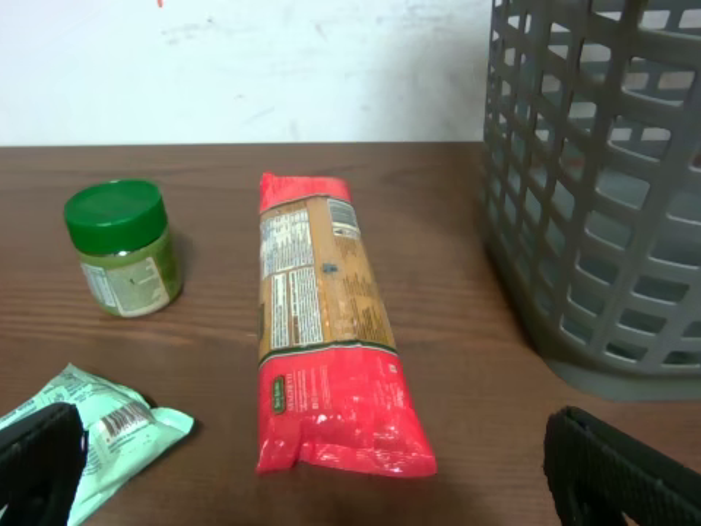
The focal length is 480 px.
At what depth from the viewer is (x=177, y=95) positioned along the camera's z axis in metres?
0.570

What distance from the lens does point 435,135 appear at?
614mm

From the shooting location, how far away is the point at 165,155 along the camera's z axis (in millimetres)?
578

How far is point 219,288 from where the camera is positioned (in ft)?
1.224

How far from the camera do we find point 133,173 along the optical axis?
536mm

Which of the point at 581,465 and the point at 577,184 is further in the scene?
the point at 577,184

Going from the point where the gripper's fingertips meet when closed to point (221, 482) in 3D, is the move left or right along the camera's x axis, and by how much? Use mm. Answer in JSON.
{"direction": "left", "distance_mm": 60}

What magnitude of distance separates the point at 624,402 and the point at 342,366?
17.3 cm

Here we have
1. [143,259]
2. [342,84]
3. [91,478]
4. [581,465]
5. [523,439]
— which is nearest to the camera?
[581,465]

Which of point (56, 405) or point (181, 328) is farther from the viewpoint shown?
point (181, 328)

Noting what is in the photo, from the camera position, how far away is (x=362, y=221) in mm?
459

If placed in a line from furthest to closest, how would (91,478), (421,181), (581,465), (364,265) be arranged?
(421,181) > (364,265) > (91,478) > (581,465)

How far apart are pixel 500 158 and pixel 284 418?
0.238 metres

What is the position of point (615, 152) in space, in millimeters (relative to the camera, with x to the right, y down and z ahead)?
(113, -47, 211)

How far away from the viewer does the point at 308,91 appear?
57.3 centimetres

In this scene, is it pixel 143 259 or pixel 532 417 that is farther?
pixel 143 259

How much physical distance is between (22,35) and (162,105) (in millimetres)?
171

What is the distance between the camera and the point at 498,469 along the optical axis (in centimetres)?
25.7

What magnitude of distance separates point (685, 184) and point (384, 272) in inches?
8.95

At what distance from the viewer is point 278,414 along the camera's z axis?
25.0 cm

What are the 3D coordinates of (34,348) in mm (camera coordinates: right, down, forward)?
(-222, 60, 315)

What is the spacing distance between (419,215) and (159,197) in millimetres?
246

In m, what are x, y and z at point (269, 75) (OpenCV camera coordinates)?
(-0.098, -0.224, 0.560)

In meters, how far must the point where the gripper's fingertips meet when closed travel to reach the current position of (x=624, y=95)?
0.184

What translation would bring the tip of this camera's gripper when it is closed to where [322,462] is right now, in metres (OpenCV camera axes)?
(-0.007, 0.071, 0.155)

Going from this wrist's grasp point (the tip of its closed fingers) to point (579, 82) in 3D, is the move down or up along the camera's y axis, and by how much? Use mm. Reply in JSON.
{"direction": "up", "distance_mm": 116}

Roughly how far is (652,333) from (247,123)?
1.619ft
